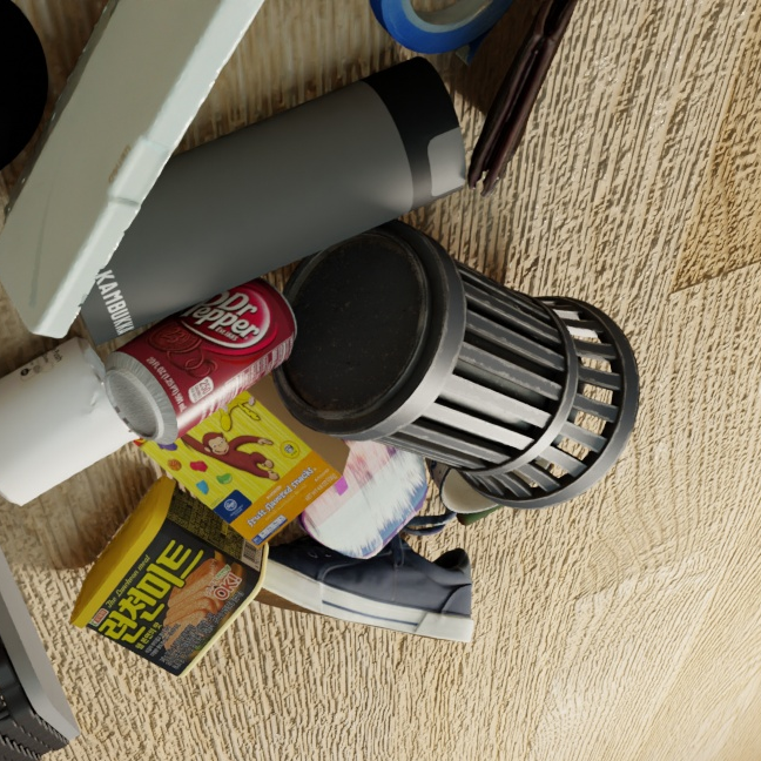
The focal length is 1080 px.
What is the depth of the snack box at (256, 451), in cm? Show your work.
Edges: (140, 440), (263, 544)
Physical size across the view ≈ 11.2 cm
Apparent size = √((263 − 140)² + (544 − 440)²) = 161 px
Depth = focal length × physical size ÷ apparent size = 1080 × 11.2 ÷ 161 = 75.1 cm
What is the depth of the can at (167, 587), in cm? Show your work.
Edges: (216, 514), (120, 645)
Physical size across the view ≈ 12.6 cm
Apparent size = √((216 − 120)² + (645 − 514)²) = 162 px
Depth = focal length × physical size ÷ apparent size = 1080 × 12.6 ÷ 162 = 84.0 cm
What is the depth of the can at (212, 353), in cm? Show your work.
Edges: (117, 415), (282, 295)
Physical size across the view ≈ 12.3 cm
Apparent size = √((282 − 117)² + (415 − 295)²) = 204 px
Depth = focal length × physical size ÷ apparent size = 1080 × 12.3 ÷ 204 = 65.1 cm
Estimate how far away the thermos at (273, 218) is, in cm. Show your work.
Edges: (80, 309), (464, 145)
Physical size across the view ≈ 24.2 cm
Apparent size = √((464 − 80)² + (309 − 145)²) = 418 px
Depth = focal length × physical size ÷ apparent size = 1080 × 24.2 ÷ 418 = 62.5 cm
